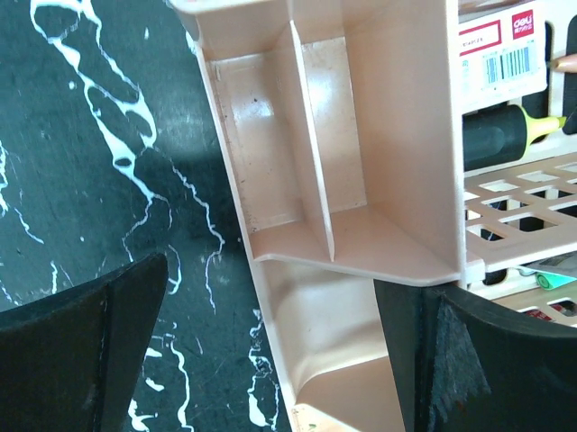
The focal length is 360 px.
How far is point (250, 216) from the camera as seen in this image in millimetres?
170

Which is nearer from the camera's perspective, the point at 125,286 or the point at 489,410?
the point at 489,410

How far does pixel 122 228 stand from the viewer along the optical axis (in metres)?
0.17

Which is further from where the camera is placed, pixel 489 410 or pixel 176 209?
pixel 176 209

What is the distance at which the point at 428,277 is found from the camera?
4.04 inches

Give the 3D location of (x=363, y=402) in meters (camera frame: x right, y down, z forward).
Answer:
(0.036, 0.088, 0.168)

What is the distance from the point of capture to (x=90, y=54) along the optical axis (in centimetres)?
15.0

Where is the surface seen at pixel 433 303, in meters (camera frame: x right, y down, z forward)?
(0.039, 0.023, 0.094)

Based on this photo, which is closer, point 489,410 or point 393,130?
point 489,410

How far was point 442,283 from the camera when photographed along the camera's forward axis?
103 mm

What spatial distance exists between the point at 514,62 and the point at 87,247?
21.4 cm

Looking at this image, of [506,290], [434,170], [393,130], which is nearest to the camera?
[434,170]

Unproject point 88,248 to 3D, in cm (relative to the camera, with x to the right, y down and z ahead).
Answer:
(-9.9, 1.5, 17.4)

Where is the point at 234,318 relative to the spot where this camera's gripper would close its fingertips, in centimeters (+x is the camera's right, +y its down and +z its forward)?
(-2.2, 3.8, 4.8)

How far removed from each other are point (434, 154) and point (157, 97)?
0.397 ft

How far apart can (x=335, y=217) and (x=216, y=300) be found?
80 mm

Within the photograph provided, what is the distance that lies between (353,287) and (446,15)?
5.23 inches

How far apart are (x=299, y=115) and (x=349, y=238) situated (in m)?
0.05

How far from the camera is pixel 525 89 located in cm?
15.7

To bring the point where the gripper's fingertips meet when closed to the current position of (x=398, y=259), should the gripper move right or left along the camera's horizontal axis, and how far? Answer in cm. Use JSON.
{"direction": "right", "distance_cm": 4.4}

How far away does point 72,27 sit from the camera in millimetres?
146

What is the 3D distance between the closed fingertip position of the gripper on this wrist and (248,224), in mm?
27

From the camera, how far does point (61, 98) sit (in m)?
0.15

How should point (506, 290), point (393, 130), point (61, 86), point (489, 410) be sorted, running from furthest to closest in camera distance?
point (506, 290) > point (61, 86) > point (393, 130) > point (489, 410)

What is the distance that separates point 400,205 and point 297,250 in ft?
0.14

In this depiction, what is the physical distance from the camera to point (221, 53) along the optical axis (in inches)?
5.41

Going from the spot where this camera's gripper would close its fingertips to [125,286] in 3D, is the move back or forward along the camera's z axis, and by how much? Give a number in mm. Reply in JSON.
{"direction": "back", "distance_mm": 41}
